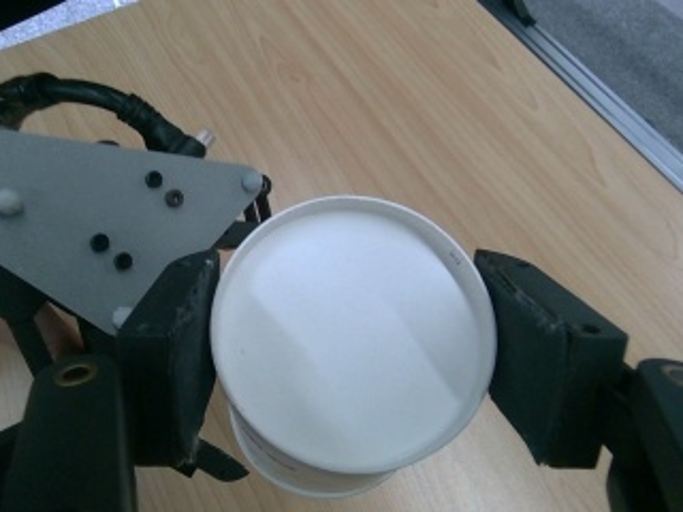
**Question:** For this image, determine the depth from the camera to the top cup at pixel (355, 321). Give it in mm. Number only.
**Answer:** 86

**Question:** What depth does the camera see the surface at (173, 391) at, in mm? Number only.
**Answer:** 67

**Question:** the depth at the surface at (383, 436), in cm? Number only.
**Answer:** 7.8

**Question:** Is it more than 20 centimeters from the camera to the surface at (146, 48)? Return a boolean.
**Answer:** True

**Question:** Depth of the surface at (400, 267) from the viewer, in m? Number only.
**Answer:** 0.091

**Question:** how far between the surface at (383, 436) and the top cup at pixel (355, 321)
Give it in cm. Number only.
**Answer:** 2.0

